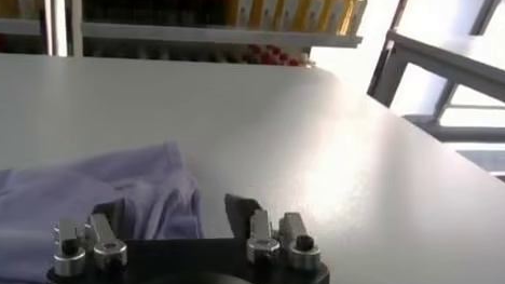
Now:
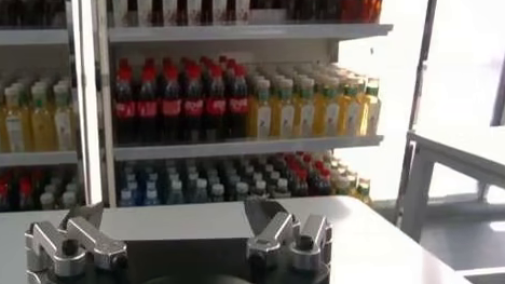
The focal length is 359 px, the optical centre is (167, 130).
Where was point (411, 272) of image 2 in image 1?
[375, 127]
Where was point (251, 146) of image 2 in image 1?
[229, 34]
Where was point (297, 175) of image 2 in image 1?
hidden
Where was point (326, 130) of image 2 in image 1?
[307, 25]
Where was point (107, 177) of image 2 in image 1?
[74, 54]
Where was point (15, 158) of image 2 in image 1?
out of view
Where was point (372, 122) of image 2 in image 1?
[354, 22]
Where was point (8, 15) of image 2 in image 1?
out of view
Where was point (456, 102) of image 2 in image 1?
[436, 22]
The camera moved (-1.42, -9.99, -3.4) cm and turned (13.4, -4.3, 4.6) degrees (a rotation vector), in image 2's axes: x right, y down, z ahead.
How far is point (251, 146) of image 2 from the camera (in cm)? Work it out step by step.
Match in image 1: (229, 34)
Lens distortion: small
Without the rotation = (229, 34) rotated by (-13.4, 4.3, -4.6) degrees = (250, 114)
Shift in y = 114 - 146 = -32 px
Pixels from centre = 114 - 130 = -16 px
Depth = (focal length * move down - pixels from centre * move ahead) / shift = (359 * (-9.99) - (-16) * (-3.4)) / (-32) = (-3586.41 - 54.4) / (-32) = -3640.81 / (-32) = 113.8 cm
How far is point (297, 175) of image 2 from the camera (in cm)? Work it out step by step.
Match in image 1: hidden, so can't triangulate
Depth by eye ~ 118.1 cm
